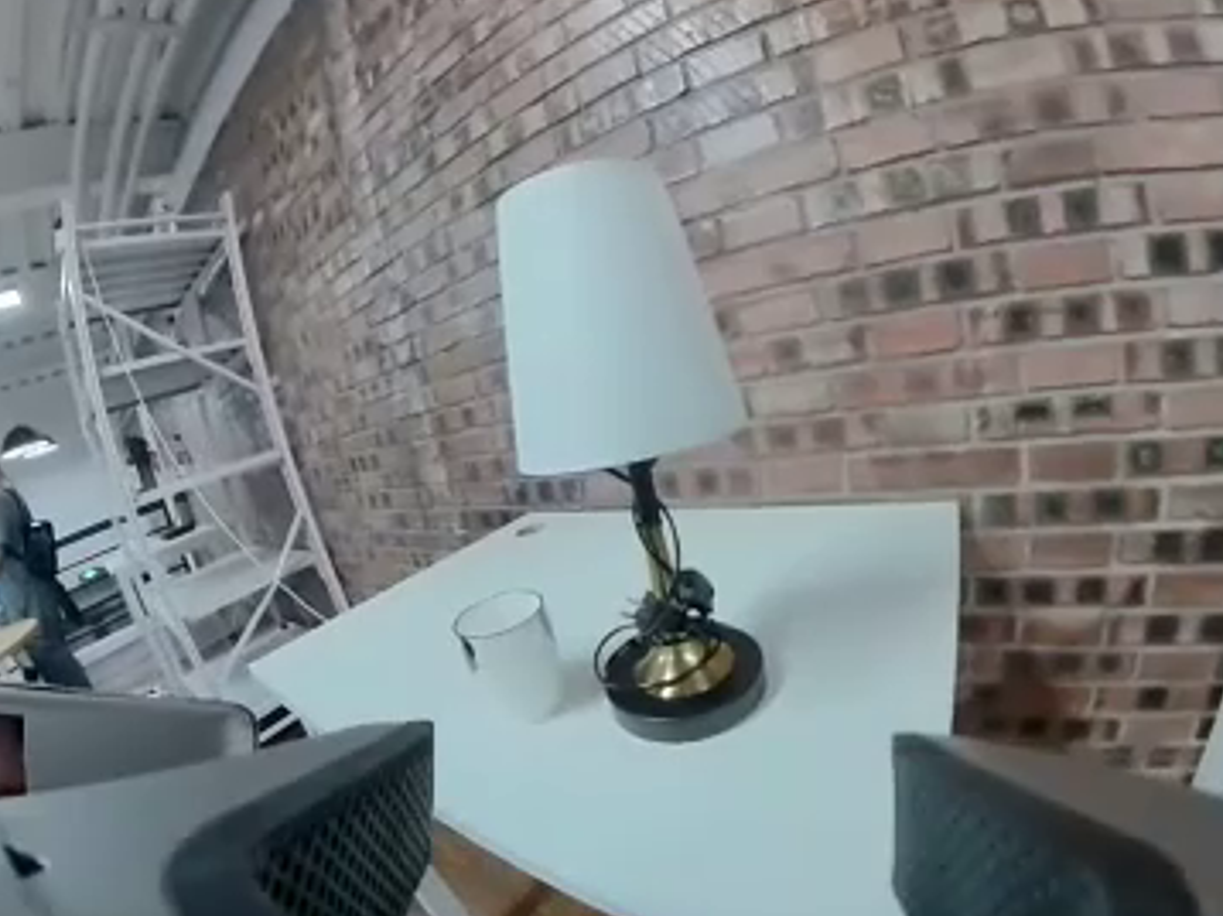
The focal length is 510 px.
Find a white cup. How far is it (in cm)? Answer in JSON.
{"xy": [503, 634], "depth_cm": 37.2}
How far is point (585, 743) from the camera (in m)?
0.37
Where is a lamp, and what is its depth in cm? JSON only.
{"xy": [620, 364], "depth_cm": 27.5}
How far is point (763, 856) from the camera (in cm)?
24.4
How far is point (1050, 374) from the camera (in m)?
0.53
